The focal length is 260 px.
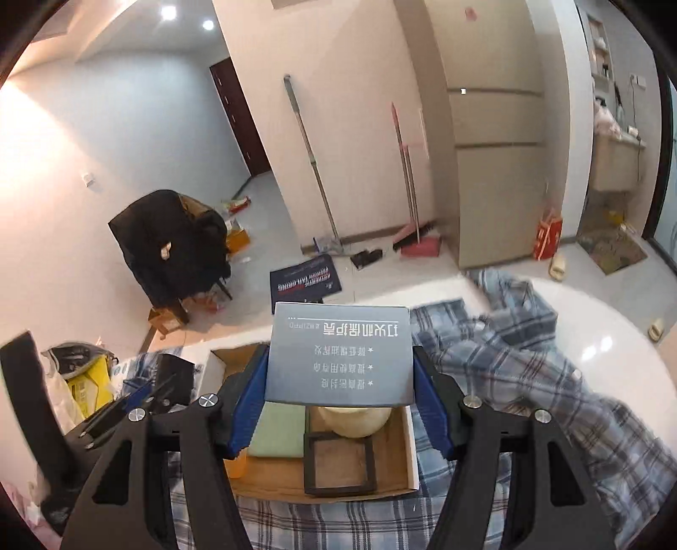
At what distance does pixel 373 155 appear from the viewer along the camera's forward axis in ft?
4.489

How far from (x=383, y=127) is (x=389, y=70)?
35.2 centimetres

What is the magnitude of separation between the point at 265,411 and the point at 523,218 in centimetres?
143.2

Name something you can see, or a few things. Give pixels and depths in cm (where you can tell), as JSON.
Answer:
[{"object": "grey-blue printed box", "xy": [341, 353], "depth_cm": 10.7}, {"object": "round white table", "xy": [601, 322]}, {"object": "cream jar", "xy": [353, 421], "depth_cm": 20.8}, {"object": "black square tray", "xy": [339, 463], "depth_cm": 21.5}]

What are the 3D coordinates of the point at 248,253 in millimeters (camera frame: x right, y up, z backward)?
(-747, 248, -2101)

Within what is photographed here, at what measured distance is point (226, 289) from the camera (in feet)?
5.519

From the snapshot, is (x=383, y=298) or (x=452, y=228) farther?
(x=452, y=228)

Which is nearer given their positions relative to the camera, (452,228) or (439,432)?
(439,432)

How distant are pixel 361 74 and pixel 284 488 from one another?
158.7cm

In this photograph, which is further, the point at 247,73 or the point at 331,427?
the point at 247,73

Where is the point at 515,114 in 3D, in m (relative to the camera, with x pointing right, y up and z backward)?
(0.760, 0.718, -0.738)

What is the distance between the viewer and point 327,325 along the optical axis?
0.372 ft

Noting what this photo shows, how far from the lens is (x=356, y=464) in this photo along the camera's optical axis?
0.211m

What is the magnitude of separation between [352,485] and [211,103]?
168.28 inches

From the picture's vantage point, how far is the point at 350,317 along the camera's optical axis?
0.115 meters

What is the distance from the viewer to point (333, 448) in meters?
0.228

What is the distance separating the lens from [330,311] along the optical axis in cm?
11.7

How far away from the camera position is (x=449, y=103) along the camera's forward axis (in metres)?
0.777
